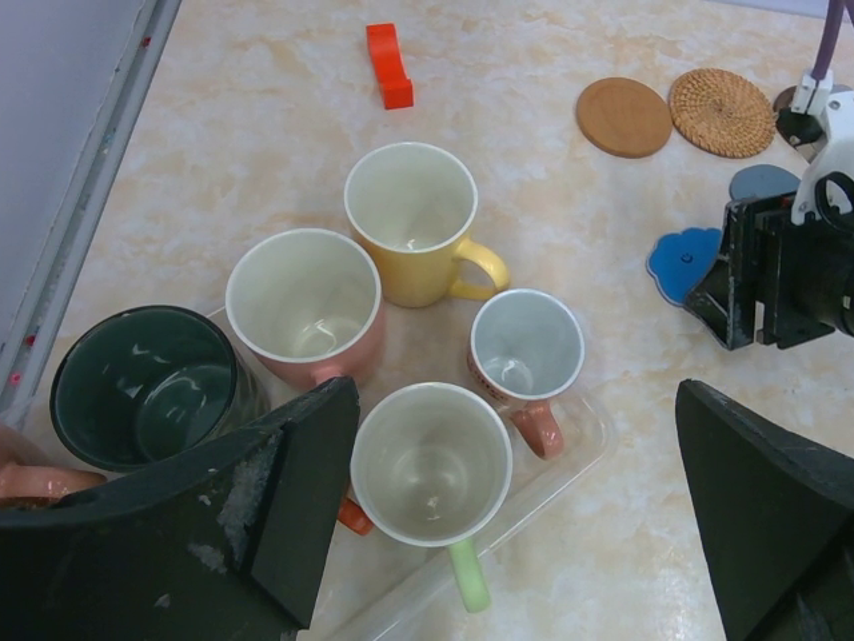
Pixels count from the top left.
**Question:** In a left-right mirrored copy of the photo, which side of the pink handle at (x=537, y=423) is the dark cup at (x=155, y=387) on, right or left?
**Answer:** right

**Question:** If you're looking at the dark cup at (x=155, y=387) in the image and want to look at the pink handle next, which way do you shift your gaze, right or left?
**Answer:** right

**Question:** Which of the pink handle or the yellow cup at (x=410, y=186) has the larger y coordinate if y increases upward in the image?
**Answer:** the yellow cup

